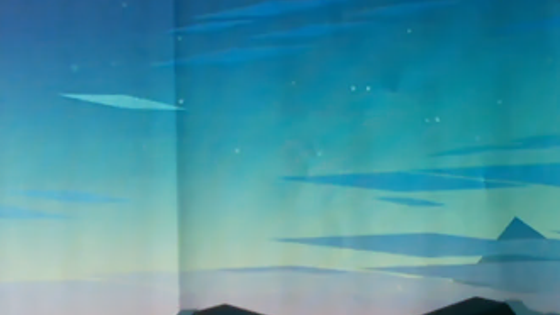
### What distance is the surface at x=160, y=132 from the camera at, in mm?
426 mm or so.

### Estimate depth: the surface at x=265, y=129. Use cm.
That's 42.0 cm.

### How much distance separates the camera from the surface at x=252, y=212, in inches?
Roughly 16.7 in.

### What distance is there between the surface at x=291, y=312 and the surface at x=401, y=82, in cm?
About 13.9 cm apart.

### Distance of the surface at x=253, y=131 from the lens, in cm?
It's 42.1 cm away.

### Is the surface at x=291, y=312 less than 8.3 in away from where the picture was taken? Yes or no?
no

